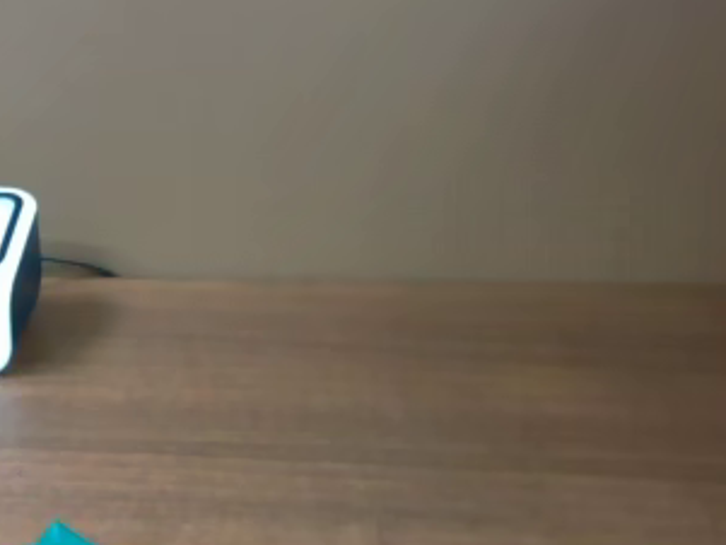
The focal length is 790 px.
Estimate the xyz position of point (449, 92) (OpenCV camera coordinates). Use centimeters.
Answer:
(6.2, -13.3, 59.9)

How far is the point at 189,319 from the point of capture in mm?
560

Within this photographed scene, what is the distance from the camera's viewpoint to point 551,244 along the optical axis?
660 mm

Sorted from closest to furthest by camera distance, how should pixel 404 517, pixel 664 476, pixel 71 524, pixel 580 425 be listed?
pixel 71 524
pixel 404 517
pixel 664 476
pixel 580 425

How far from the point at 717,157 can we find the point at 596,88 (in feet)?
0.379

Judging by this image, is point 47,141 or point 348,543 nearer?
point 348,543

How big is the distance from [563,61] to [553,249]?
148mm

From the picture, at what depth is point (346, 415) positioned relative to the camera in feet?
1.520

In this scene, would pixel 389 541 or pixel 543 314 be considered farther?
pixel 543 314

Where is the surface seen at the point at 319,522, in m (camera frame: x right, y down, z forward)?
(-0.022, 0.121, 0.376)

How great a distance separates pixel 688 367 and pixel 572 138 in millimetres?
189

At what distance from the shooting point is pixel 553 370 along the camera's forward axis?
534 mm

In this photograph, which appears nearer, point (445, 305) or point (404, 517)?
point (404, 517)

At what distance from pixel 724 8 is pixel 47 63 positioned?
1.601 ft

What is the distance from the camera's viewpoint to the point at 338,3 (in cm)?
56.3

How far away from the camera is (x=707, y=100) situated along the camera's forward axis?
2.063 ft

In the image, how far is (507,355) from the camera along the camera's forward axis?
547 millimetres

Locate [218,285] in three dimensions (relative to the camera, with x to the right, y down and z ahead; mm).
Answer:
(-116, 11, 616)

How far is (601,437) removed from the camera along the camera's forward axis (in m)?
0.467

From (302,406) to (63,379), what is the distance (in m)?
0.153

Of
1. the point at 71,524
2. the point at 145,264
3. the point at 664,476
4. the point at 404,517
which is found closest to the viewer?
the point at 71,524

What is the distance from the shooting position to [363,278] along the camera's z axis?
650 millimetres

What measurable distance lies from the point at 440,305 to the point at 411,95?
159 mm
